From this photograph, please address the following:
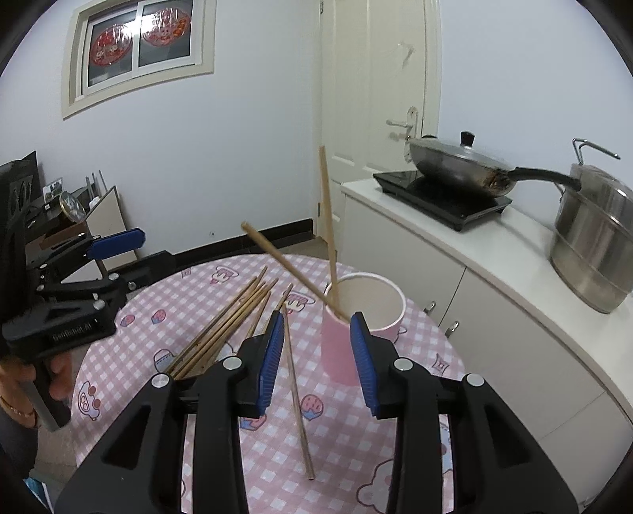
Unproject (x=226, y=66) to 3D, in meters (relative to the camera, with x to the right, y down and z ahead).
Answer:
(-0.541, -1.157, 1.065)

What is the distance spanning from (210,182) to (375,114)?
1077mm

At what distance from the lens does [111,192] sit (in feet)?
3.210

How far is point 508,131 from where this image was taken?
53.0cm

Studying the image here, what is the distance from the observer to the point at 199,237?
1579 millimetres

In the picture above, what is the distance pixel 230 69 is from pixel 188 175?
2.397 feet

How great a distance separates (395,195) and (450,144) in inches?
9.29

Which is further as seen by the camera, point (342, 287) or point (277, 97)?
point (277, 97)

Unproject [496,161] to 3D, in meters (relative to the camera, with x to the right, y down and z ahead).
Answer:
(0.542, -0.287, 0.542)

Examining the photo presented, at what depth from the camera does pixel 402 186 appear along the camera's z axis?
20.94 inches

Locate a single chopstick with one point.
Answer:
[295,396]

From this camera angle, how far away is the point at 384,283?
0.825 feet

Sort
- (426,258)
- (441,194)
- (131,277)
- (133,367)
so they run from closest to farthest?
(131,277) < (133,367) < (426,258) < (441,194)

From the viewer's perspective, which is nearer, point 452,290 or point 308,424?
point 308,424

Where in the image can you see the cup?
[368, 316]

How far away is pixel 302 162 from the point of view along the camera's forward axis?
1.653m

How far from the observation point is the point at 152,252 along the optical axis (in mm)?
1442

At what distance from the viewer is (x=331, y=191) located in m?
1.623

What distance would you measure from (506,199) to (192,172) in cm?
159.7
